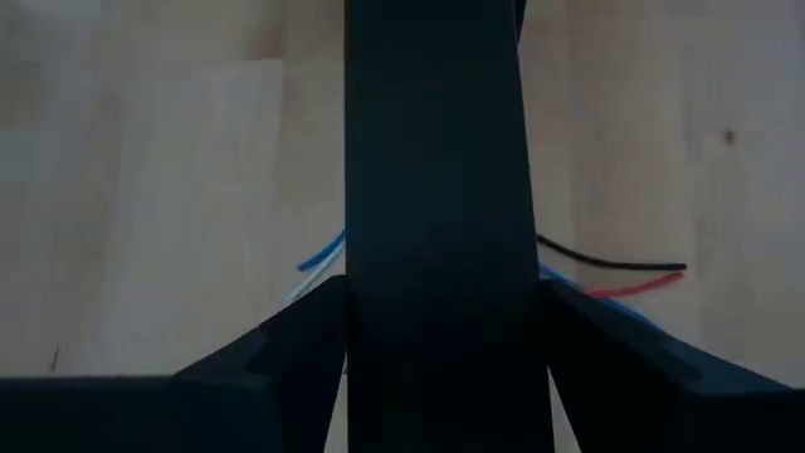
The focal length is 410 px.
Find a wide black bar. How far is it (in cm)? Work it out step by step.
Pixel: (448, 384)
Endpoints: (347, 227), (534, 224)
Size in pixels = sqrt((534 - 347)**2 + (227 - 224)**2) = 187 px
True size ~ 4.5 cm
Depth = focal length * true size / size in pixels = 410 * 4.5 / 187 = 9.9 cm
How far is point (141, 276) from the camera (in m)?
0.208
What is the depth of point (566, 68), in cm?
18.7
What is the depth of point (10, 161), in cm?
23.3
